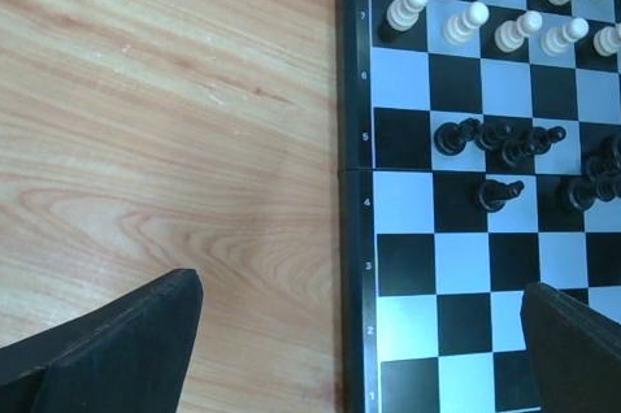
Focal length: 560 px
**Please report the distance between the fingertips and the board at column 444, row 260. (Unit: cm)**
14.8 centimetres.

**Distance between end-effector fingertips and the black pawn at column 455, row 135 in cm?**
16.4 centimetres.

